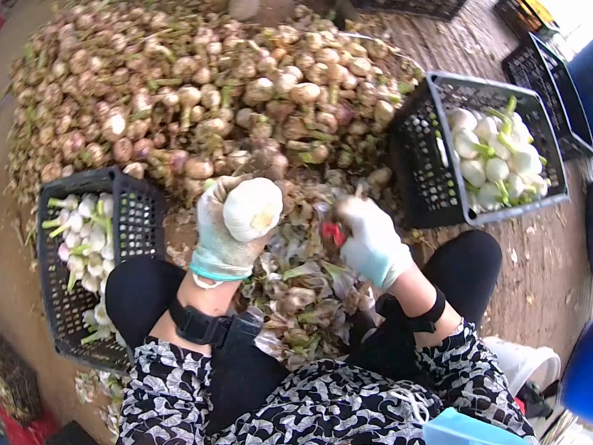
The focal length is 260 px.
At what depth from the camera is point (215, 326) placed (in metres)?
0.256

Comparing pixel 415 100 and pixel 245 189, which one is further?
pixel 415 100

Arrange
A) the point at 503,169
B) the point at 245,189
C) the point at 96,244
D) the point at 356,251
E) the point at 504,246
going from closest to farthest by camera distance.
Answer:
the point at 245,189 < the point at 356,251 < the point at 503,169 < the point at 96,244 < the point at 504,246

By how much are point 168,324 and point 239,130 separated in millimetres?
513

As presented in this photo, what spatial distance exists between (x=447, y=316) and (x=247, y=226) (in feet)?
0.848

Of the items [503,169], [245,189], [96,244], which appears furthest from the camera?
[96,244]

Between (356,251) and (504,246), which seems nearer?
(356,251)

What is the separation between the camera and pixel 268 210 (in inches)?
9.60

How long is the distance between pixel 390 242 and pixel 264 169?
17.0cm

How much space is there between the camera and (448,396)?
0.725ft

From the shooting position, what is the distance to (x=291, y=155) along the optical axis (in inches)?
25.38

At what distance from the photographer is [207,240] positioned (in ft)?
0.814

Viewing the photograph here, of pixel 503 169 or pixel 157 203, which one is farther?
pixel 157 203

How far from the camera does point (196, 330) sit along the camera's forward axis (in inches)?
9.35

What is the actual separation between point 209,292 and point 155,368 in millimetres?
110

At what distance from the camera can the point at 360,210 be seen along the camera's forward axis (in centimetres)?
31.5

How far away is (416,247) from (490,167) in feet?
0.898

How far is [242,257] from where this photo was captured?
0.855ft

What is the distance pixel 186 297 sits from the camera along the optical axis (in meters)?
0.244

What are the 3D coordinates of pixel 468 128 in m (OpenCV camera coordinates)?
(0.370, -0.199, 0.442)

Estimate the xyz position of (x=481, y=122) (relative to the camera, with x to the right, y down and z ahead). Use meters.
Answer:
(0.440, -0.231, 0.465)

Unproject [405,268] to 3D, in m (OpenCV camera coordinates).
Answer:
(0.124, 0.052, 0.273)

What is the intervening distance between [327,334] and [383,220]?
0.361 meters
